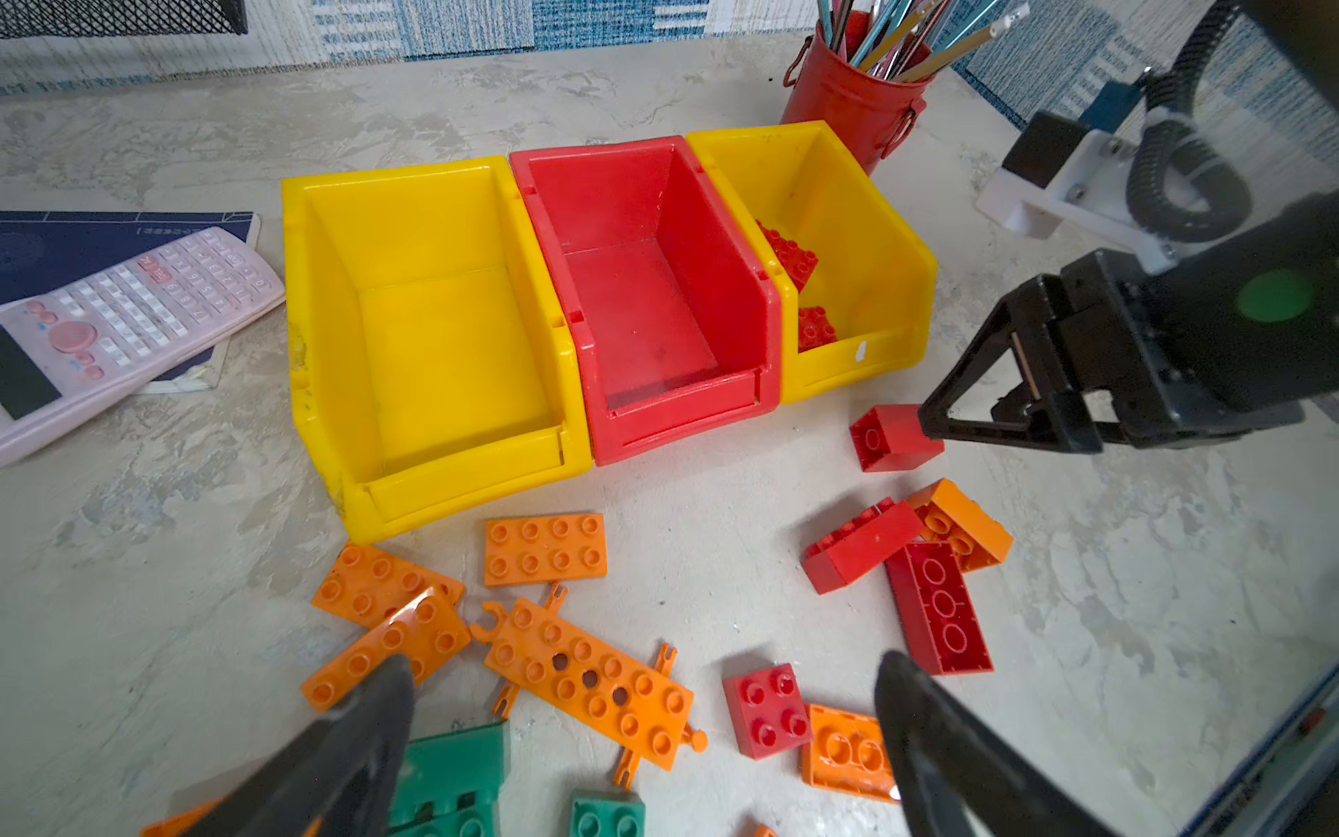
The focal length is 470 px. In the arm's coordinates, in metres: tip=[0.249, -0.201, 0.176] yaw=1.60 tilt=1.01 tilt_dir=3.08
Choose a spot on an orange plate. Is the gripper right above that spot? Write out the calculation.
Orange plate: at (537, 547)
Where the gripper would land: (595, 691)
Offset right in the picture ≈ -0.033 m
Offset up in the picture ≈ 0.063 m
Picture right, in the arm's axes = (cos(yaw), sin(yaw)) = (cos(1.60), sin(1.60)) = (-0.029, 1.000)
Picture up, in the arm's axes = (-sin(yaw), cos(yaw)) = (-1.000, -0.029)
Move = offset right × picture right + offset up × picture up = -0.033 × (-0.029, 1.000) + 0.063 × (-1.000, -0.029) = (-0.062, -0.035) m
Target = tip + move = (0.249, -0.201) + (-0.062, -0.035) = (0.187, -0.236) m
Length of the move = √((-0.062)² + (-0.035)²) = 0.071 m
Lined up (within 0.02 m)? 0.071 ≥ 0.02, so no
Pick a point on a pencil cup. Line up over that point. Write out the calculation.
Pencil cup: at (872, 109)
Where the gripper would land: (595, 691)
Offset right in the picture ≈ 0.184 m
Offset up in the picture ≈ 0.346 m
Picture right, in the arm's axes = (cos(yaw), sin(yaw)) = (cos(1.60), sin(1.60)) = (-0.029, 1.000)
Picture up, in the arm's axes = (-sin(yaw), cos(yaw)) = (-1.000, -0.029)
Move = offset right × picture right + offset up × picture up = 0.184 × (-0.029, 1.000) + 0.346 × (-1.000, -0.029) = (-0.351, 0.174) m
Target = tip + move = (0.249, -0.201) + (-0.351, 0.174) = (-0.102, -0.027) m
Length of the move = √((-0.351)² + 0.174²) = 0.392 m
Lined up already (within 0.02 m)? 0.392 ≥ 0.02, so no
